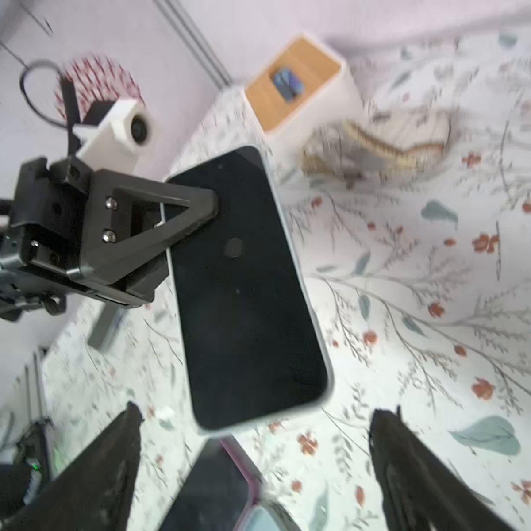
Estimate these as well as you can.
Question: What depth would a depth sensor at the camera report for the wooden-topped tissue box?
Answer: 403 mm

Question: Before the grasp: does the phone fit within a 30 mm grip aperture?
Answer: No

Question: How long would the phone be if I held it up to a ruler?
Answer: 140 mm

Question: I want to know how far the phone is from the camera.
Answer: 154 mm

